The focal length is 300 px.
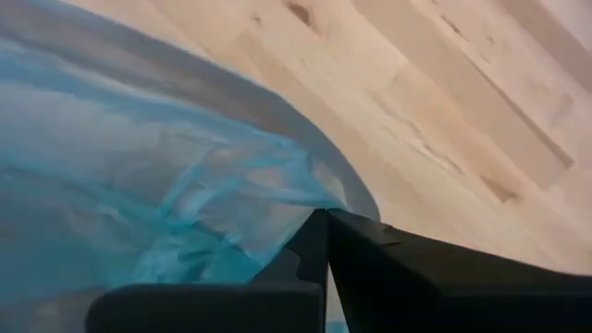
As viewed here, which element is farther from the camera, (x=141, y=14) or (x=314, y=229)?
(x=141, y=14)

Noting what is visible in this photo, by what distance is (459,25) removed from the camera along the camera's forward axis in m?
0.30

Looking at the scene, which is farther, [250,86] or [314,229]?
[250,86]

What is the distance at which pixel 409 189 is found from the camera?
12.01 inches

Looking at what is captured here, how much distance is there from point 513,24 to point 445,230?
21.8cm

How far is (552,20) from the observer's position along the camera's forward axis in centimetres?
29.6

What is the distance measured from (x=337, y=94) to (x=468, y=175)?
0.517 ft

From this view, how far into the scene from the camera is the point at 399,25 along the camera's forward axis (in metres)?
0.30

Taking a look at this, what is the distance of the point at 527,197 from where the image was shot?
306mm

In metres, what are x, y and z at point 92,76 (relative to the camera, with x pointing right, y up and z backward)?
(-0.200, 0.090, -0.288)

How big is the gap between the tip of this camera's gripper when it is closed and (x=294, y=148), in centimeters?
19.5

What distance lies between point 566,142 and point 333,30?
26.4 centimetres

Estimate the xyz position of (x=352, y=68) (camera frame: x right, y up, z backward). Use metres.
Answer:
(0.055, 0.099, -0.298)

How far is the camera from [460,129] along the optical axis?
0.30m

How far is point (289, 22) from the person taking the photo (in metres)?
0.29

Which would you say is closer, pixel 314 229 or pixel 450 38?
pixel 314 229

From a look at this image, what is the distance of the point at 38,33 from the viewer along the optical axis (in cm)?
28.2

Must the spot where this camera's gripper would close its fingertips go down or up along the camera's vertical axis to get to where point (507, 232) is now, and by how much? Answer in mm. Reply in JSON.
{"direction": "down", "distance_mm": 48}

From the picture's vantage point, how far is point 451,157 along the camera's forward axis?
30.4cm

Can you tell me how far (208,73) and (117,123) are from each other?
0.329 feet

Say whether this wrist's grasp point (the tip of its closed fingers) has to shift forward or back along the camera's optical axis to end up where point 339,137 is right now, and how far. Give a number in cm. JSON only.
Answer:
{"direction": "forward", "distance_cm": 19.2}

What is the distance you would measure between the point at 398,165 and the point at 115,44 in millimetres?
304

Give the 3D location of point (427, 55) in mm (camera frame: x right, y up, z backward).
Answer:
(130, 113, -297)

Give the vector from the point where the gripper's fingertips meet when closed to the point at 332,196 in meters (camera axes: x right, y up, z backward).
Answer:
(0.025, -0.010, -0.193)

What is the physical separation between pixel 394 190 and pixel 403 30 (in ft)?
0.53
